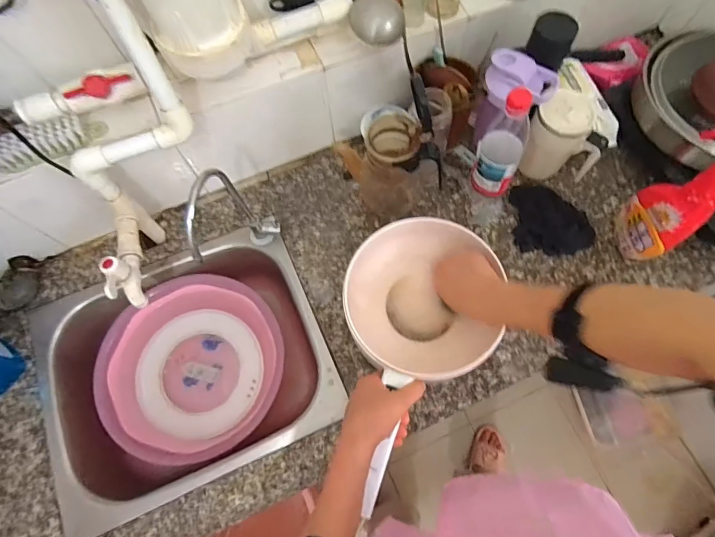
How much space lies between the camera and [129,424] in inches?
26.85

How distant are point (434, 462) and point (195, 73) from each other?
1.28 m

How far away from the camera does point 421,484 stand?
130.9 cm

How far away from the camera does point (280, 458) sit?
59.8cm

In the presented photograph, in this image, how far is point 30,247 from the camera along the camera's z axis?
726 mm

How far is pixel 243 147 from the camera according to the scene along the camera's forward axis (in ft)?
2.34

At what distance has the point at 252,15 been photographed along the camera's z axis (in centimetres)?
59.5

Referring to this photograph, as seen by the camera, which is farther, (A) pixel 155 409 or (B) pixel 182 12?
(A) pixel 155 409

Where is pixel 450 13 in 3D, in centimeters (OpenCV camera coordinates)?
(15.4, -41.6, 66.6)

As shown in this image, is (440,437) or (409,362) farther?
(440,437)

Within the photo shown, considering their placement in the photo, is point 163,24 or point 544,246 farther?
point 544,246

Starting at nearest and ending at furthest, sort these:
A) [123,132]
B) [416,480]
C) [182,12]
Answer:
[182,12], [123,132], [416,480]

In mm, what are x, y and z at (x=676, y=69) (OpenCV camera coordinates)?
(531, -331, 661)

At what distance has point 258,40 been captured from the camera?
54.6 cm

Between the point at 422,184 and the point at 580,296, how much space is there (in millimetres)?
408

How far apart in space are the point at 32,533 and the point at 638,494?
1415 mm

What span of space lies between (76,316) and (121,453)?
0.23m

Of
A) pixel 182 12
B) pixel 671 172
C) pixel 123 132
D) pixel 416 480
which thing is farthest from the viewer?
pixel 416 480

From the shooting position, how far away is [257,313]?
75.2cm

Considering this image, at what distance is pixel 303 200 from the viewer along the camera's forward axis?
751 mm

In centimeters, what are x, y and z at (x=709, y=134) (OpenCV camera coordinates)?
(55.0, -20.8, 61.8)

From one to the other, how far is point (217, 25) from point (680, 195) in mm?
631

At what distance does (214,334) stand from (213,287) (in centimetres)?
8.8
